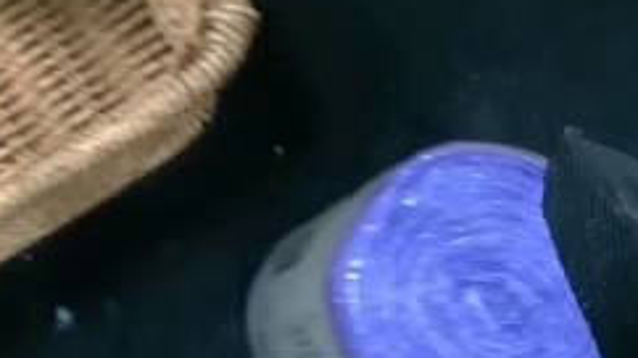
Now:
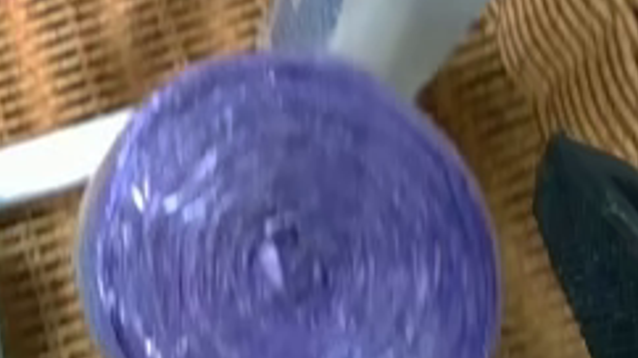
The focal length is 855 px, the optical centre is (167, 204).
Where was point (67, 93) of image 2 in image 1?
out of view
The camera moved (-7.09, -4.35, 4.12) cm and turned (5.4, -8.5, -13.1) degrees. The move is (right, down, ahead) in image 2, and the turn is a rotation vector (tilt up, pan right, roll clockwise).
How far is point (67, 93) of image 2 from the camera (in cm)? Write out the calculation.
In image 1: out of view, so can't triangulate
Depth by eye ≈ 25.6 cm
